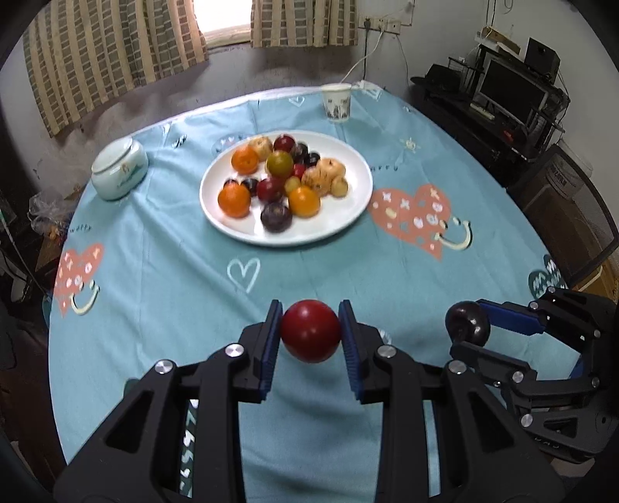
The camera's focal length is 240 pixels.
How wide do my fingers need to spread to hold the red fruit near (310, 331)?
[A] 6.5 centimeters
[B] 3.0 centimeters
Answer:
B
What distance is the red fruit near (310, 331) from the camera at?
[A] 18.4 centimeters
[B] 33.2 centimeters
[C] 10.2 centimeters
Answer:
C
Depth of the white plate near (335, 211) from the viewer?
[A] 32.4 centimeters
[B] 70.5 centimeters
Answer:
A
